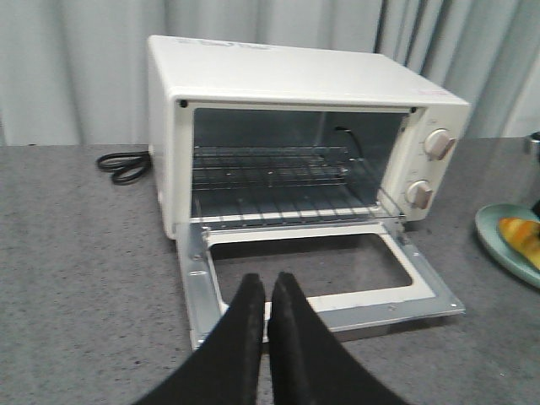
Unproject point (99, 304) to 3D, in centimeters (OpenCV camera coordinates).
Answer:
(-17.2, 11.9, 42.0)

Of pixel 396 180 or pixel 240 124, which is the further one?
pixel 240 124

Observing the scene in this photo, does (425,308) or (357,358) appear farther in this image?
(425,308)

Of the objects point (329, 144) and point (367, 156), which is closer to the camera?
point (367, 156)

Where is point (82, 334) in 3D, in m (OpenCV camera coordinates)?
(-0.174, 0.138, 0.389)

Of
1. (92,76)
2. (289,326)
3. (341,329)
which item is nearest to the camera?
(289,326)

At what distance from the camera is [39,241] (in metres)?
0.482

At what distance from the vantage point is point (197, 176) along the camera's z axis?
572 mm

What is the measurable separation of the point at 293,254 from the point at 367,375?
1.498ft

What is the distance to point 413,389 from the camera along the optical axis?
1.287 feet

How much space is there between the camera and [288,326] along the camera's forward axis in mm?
84

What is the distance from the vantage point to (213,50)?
0.524 metres

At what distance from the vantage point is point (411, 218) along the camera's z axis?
22.03 inches

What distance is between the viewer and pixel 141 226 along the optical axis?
53.0cm

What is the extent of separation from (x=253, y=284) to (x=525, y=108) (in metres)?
1.069

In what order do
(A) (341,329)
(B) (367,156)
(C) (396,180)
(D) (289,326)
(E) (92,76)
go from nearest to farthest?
(D) (289,326), (A) (341,329), (C) (396,180), (B) (367,156), (E) (92,76)

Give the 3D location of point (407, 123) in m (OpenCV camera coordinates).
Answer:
(0.161, -0.073, 0.493)

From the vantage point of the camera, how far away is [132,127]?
69.6cm

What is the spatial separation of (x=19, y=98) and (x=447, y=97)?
0.587 metres

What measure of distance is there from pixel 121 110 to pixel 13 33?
0.175 metres

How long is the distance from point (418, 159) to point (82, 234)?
41.6cm

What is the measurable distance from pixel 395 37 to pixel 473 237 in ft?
1.274

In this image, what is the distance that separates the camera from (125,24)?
2.004 ft
